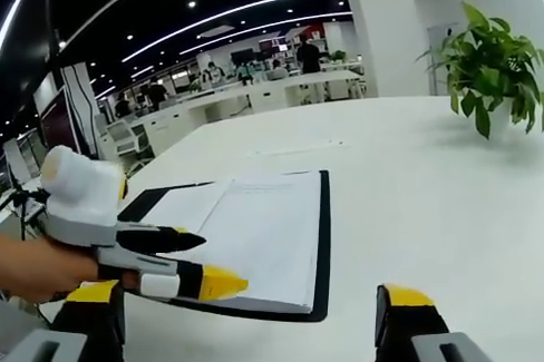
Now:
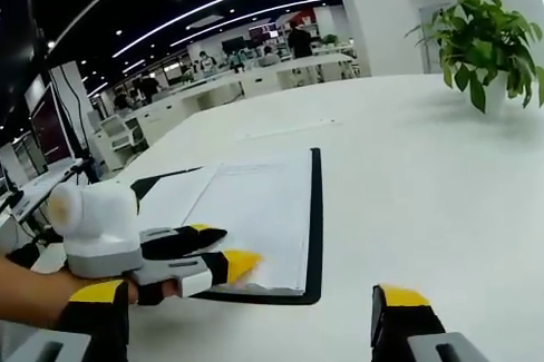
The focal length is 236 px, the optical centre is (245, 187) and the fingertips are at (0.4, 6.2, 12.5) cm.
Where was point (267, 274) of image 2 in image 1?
[276, 291]
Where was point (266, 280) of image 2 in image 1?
[275, 296]
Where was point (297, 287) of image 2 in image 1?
[304, 304]
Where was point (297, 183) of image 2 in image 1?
[305, 204]
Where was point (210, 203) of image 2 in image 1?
[221, 220]
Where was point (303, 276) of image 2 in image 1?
[311, 295]
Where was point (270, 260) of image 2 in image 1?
[279, 278]
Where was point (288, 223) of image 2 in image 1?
[295, 244]
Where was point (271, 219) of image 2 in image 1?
[280, 240]
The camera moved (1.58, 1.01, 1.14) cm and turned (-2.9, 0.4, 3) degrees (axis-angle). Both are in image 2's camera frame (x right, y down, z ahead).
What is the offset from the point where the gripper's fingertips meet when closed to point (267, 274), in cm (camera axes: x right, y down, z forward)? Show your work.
In image 1: (276, 291)
Lens distortion: too large to triangulate
Depth by eye ≈ 22.2 cm
Right of the camera ≈ 2.2 cm
Down from the camera ≈ 8.6 cm
From the fingertips = (right, down, depth) - fingertips = (2.2, 8.6, 22.2) - (0.4, 6.2, 12.5) = (1.8, 2.4, 9.7) cm
Between the fingers? no
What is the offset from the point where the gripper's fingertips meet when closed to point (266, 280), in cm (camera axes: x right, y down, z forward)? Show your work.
In image 1: (275, 296)
Lens distortion: too large to triangulate
Depth by eye ≈ 21.6 cm
Right of the camera ≈ 2.1 cm
Down from the camera ≈ 9.0 cm
From the fingertips = (right, down, depth) - fingertips = (2.1, 9.0, 21.6) - (0.4, 6.2, 12.5) = (1.7, 2.8, 9.1) cm
Between the fingers? no
